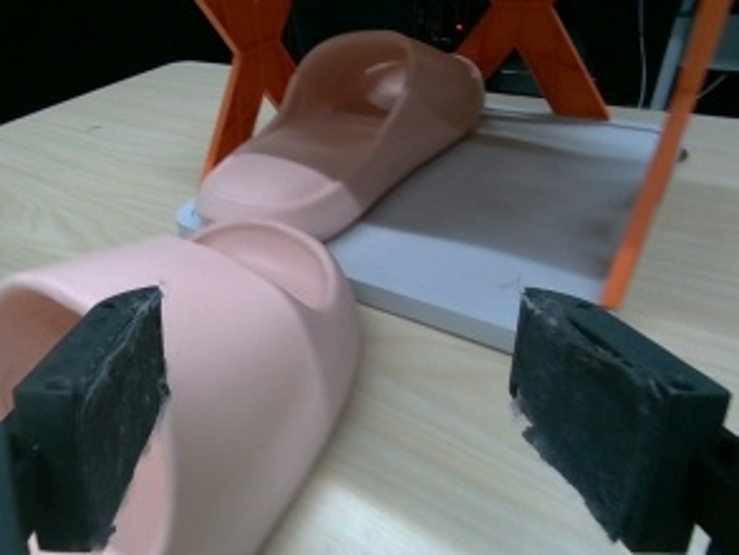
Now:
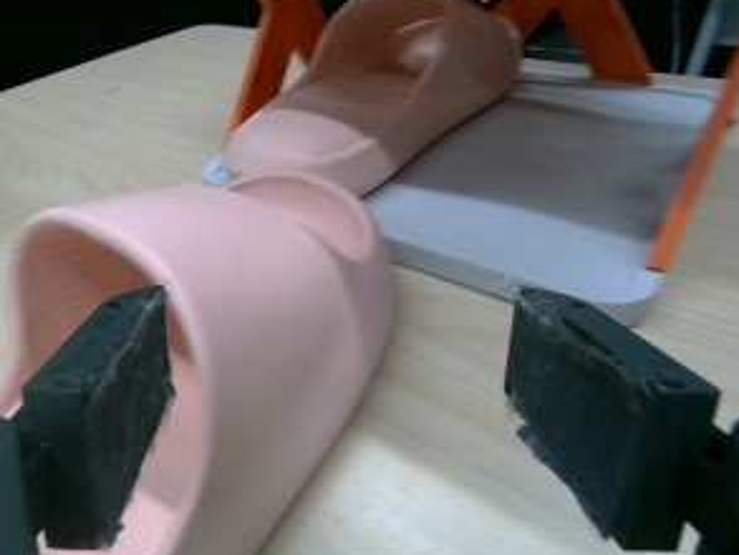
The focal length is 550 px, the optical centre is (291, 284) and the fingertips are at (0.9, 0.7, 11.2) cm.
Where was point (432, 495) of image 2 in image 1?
[395, 540]
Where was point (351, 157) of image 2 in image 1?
[318, 201]
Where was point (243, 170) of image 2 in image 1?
[214, 216]
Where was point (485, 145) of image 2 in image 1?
[450, 182]
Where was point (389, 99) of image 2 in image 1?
[357, 141]
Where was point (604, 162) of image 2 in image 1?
[561, 199]
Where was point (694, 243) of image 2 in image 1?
[646, 278]
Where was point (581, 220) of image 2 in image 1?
[539, 258]
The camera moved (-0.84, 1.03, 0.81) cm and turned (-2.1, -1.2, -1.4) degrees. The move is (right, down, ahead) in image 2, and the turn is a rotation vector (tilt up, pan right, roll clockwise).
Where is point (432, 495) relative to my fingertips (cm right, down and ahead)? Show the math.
In image 1: (395, 540)
Lens distortion: small
Without the rotation = (395, 540) rotated by (2.1, 1.2, 1.4) degrees = (399, 519)
Shift in x = 399 - 432 = -33 px
Pixels from centre = 399 - 291 = 108 px
Depth = (focal length · move right - pixels from centre · move ahead) / shift = (550 · (-0.84) - 108 · 0.81) / (-33) = (-462 - 87.48) / (-33) = -549.48 / (-33) = 16.7 cm
Right of the camera = (x - centre x) · depth / focal length = (432 - 291) · 16.7 / 550 = 4.3 cm
Down from the camera = (y - centre y) · depth / focal length = (495 - 284) · 16.7 / 550 = 6.4 cm
From the fingertips = (right, down, depth) - fingertips = (4.3, 6.4, 16.7) - (0.9, 0.7, 11.2) = (3.4, 5.7, 5.5) cm
Between the fingers? no
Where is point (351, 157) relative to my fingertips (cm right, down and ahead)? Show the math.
In image 1: (318, 201)
Lens distortion: small
Without the rotation = (318, 201) rotated by (2.1, 1.2, 1.4) degrees = (332, 181)
Shift in y = 181 - 157 = 24 px
Pixels from centre = 181 - 284 = -103 px
Depth = (focal length · move down - pixels from centre · move ahead) / shift = (550 · 1.03 - (-103) · 0.81) / 24 = (566.5 - (-83.43)) / 24 = 649.93 / 24 = 27.1 cm
Right of the camera = (x - centre x) · depth / focal length = (351 - 291) · 27.1 / 550 = 3.0 cm
Down from the camera = (y - centre y) · depth / focal length = (157 - 284) · 27.1 / 550 = -6.3 cm
From the fingertips = (right, down, depth) - fingertips = (3.0, -6.3, 27.1) - (0.9, 0.7, 11.2) = (2.1, -7.0, 15.9) cm
Between the fingers? no
